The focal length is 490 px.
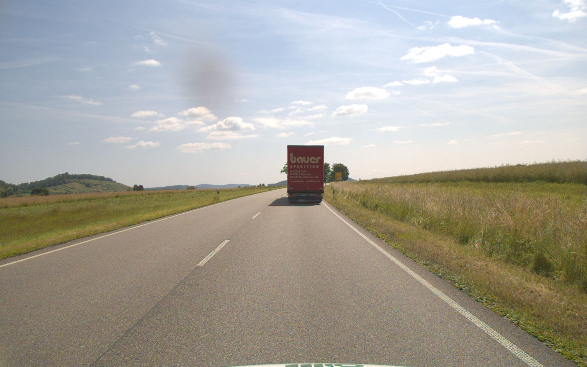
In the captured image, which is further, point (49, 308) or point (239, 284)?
point (239, 284)

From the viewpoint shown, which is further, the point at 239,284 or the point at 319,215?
the point at 319,215

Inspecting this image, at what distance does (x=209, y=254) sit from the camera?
10.6m

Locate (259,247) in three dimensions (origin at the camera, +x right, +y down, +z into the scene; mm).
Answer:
(-929, 1527, 11733)

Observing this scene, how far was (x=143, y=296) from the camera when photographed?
6.74 m

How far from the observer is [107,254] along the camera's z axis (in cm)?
1088

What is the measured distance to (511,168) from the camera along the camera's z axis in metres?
32.8

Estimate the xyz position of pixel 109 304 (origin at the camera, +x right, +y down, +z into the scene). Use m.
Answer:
(-2.38, 1.49, 6.23)

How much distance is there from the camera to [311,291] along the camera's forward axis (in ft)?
23.1

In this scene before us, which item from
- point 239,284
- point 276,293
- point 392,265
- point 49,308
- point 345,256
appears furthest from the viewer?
point 345,256

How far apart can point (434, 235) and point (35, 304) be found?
36.4 feet

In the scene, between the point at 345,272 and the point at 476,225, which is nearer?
the point at 345,272

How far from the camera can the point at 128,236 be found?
14847 mm

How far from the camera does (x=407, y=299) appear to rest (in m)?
6.51

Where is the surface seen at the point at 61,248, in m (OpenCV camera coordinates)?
(-5.81, 1.60, 12.12)

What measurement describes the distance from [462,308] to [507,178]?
96.3ft

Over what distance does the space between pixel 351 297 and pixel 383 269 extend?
2.41 m

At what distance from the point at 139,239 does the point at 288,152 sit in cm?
2021

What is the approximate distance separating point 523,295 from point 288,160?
27.2 m

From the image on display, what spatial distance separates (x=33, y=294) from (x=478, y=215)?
39.8 ft

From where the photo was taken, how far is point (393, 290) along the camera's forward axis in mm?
7216

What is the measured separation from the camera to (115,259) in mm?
10175

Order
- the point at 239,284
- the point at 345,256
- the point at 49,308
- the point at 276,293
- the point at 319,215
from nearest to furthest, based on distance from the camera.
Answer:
the point at 49,308
the point at 276,293
the point at 239,284
the point at 345,256
the point at 319,215
